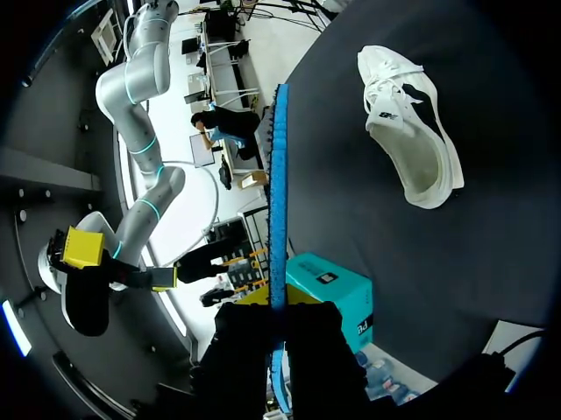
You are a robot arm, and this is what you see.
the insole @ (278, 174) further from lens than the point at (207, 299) No.
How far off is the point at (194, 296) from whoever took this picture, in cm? About 306.9 centimeters.
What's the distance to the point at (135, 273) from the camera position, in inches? About 6.4 inches.
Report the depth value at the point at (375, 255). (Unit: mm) About 423 millimeters.
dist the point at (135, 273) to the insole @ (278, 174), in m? About 0.213 meters.
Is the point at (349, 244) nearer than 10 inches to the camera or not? No.
